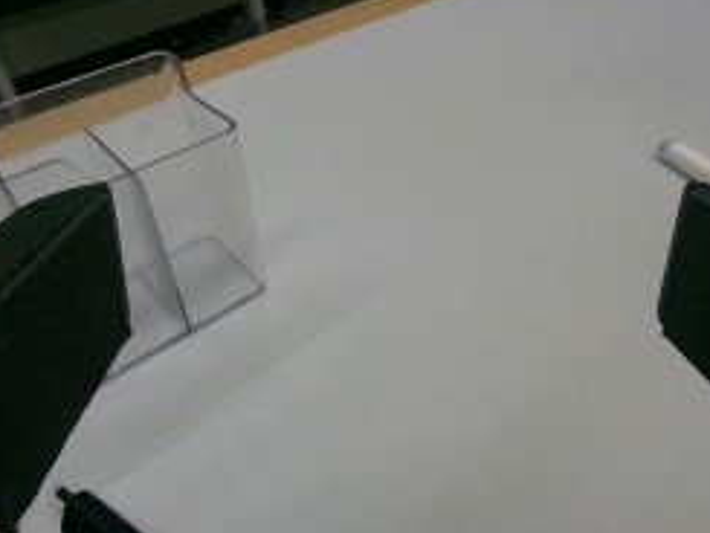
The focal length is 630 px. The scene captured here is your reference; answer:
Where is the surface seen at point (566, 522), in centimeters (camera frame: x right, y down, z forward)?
(6.8, 8.2, 20.6)

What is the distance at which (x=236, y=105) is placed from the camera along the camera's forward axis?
17.64 inches

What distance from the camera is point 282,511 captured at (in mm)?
216

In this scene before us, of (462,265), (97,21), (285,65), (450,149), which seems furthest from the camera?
(97,21)

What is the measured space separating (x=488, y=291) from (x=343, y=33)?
339 millimetres

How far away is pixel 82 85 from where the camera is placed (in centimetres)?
25.7

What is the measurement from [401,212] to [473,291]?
0.227ft

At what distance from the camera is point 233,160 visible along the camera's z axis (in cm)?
24.7

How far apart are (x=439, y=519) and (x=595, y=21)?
450mm

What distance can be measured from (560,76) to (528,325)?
0.807 feet

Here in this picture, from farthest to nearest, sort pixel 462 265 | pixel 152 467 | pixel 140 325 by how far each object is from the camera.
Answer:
pixel 462 265 > pixel 140 325 > pixel 152 467

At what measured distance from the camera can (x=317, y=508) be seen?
0.216 m

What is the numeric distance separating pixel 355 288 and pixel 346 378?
5.3 cm

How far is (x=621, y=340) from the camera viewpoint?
0.259 meters

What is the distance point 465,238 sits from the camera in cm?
31.5

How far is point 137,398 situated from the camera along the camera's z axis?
25.6 cm

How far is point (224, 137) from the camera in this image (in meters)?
0.239

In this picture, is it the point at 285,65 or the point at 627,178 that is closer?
the point at 627,178

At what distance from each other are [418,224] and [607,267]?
0.307ft

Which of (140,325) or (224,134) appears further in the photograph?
(140,325)

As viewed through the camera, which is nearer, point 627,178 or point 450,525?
point 450,525

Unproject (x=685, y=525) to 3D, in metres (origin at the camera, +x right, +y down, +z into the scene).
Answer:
(0.104, 0.082, 0.202)

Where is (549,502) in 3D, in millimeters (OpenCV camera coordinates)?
(64, 78, 211)
